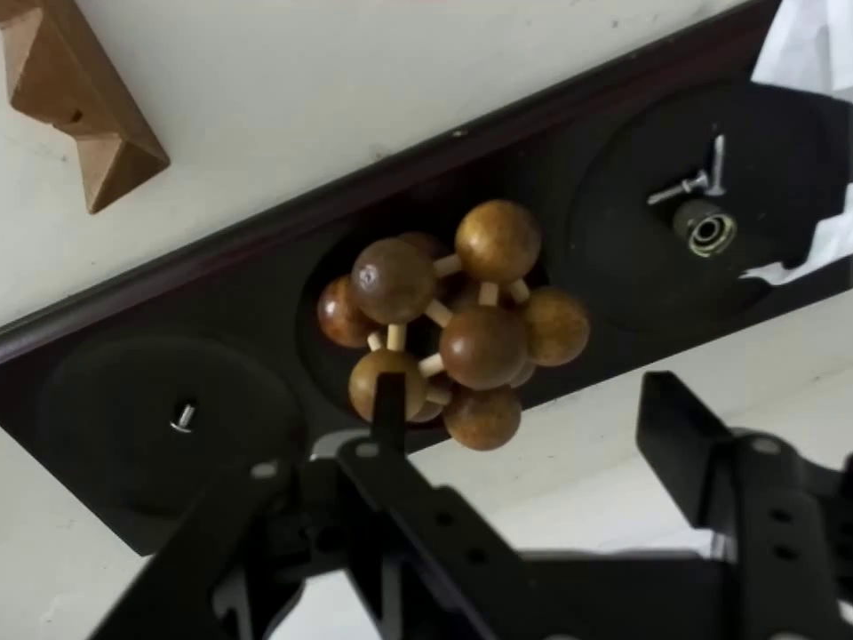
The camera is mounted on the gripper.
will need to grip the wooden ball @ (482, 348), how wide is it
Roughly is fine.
Something like 24 mm.
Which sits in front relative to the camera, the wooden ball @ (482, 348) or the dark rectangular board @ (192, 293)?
I'd say the wooden ball.
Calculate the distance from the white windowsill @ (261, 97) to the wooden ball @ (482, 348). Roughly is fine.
Looks like 94 mm.
